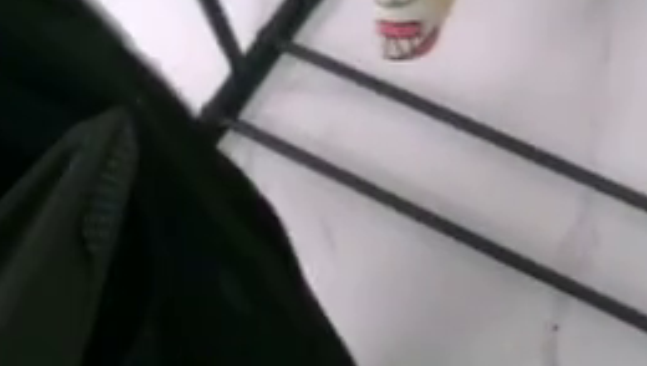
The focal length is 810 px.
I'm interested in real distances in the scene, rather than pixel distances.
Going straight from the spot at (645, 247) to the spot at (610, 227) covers 48 mm.
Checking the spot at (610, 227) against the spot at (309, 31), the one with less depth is the spot at (610, 227).
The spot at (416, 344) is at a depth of 977 mm.
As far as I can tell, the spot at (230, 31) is 1046 mm from the camera.
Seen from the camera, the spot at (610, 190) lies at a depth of 1009 mm.
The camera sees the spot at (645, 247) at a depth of 976 mm.
